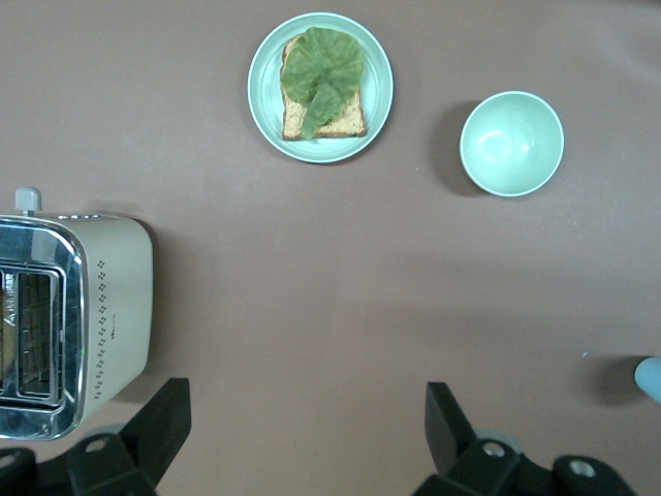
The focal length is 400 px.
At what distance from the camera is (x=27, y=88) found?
57.2 centimetres

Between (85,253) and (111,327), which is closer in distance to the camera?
(85,253)

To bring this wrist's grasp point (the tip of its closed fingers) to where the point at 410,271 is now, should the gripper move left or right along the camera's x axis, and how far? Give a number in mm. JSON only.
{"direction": "right", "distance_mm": 124}

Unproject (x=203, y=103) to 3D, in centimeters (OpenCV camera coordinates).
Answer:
(-18.6, -21.3, 57.2)

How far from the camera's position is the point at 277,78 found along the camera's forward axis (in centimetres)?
55.6

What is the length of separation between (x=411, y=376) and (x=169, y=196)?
452mm

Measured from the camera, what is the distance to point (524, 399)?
0.613 m

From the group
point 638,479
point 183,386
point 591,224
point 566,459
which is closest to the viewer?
point 566,459

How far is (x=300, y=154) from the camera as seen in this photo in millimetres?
564

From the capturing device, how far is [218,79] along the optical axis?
567 mm

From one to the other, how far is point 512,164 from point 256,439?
56.5 cm

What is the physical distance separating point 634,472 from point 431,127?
622 mm

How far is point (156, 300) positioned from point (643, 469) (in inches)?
31.48

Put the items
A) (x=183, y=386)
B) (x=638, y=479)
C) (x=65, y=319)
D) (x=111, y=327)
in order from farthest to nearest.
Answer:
(x=638, y=479)
(x=111, y=327)
(x=65, y=319)
(x=183, y=386)

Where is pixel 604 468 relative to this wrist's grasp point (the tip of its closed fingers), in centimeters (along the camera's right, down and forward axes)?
(7.7, -0.9, -6.7)

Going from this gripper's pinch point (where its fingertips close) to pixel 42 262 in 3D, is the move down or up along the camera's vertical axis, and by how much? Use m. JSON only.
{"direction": "up", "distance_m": 0.051}

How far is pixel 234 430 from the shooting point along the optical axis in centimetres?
62.7

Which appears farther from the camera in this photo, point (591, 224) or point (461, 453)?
point (591, 224)

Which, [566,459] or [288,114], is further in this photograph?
[288,114]

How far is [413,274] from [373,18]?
1.205 ft

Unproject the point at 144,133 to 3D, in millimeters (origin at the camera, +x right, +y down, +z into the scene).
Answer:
(-276, -172, 578)

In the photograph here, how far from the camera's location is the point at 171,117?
22.62 inches

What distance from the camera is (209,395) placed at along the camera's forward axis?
621 mm

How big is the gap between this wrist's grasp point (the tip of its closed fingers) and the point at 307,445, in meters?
0.524

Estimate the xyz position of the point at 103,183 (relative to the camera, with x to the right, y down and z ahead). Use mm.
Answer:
(-340, -102, 587)

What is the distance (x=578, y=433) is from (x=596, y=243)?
11.71 inches

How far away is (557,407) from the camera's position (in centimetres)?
61.4
